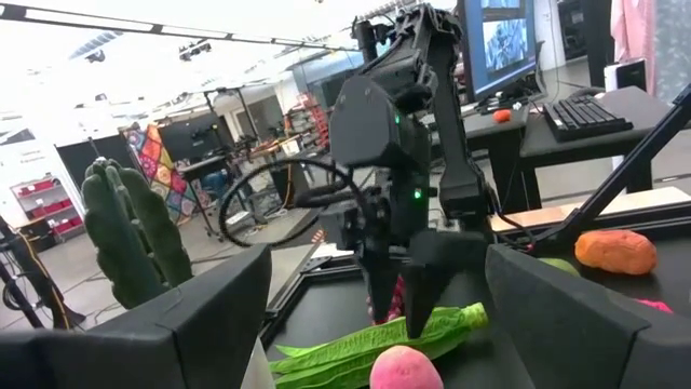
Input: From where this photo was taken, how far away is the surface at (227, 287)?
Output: About 75 mm
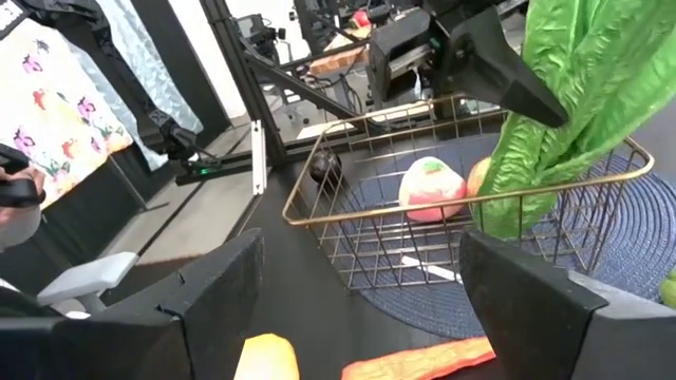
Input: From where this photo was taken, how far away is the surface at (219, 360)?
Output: About 75 mm
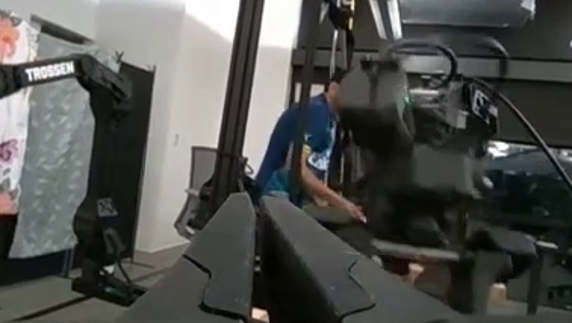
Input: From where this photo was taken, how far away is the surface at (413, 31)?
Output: About 4270 mm
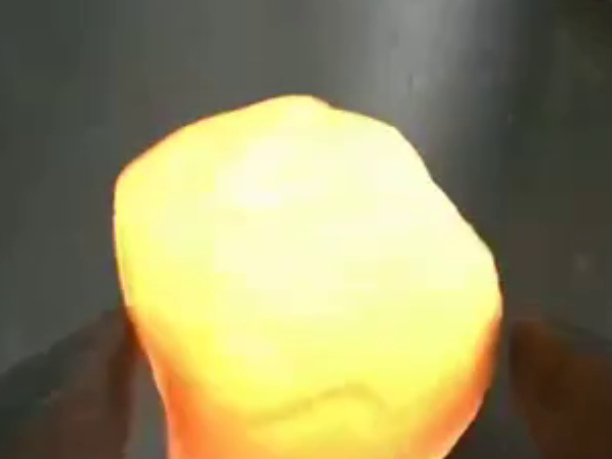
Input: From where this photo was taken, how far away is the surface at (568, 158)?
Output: About 175 mm
